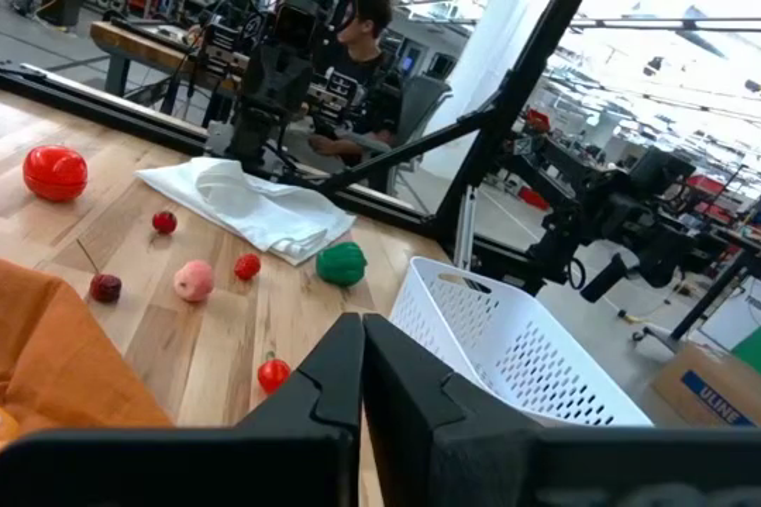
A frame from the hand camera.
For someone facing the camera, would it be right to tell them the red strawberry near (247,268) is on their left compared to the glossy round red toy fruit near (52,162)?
yes

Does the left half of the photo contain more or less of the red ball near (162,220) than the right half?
more

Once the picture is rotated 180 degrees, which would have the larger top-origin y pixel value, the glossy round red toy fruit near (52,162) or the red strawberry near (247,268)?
the glossy round red toy fruit

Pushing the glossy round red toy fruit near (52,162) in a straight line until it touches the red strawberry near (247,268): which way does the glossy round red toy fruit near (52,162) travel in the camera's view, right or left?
right

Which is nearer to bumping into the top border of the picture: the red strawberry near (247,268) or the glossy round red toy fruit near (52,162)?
the glossy round red toy fruit

